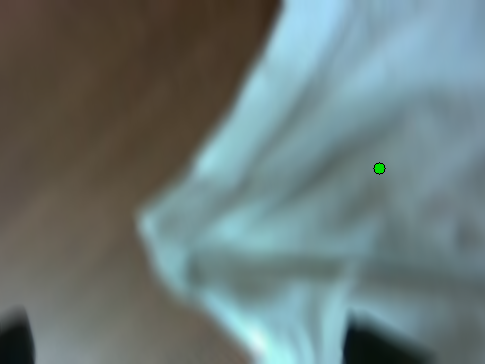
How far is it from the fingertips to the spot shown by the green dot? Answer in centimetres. 8.7 cm
